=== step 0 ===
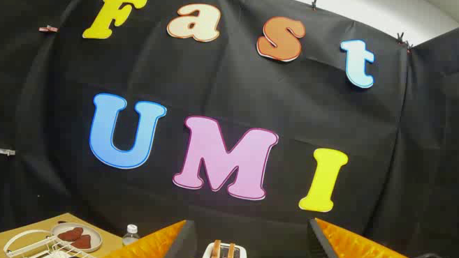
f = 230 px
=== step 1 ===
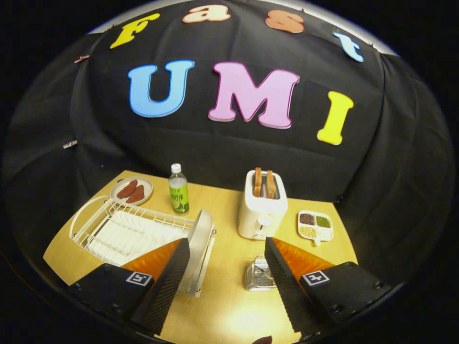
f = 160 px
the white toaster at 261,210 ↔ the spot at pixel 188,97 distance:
54.7 cm
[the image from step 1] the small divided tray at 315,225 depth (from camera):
49.1 cm
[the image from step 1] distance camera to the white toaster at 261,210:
37.1 cm
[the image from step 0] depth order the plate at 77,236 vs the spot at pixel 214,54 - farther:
the spot at pixel 214,54
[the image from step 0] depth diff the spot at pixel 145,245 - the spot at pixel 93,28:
-77.5 cm
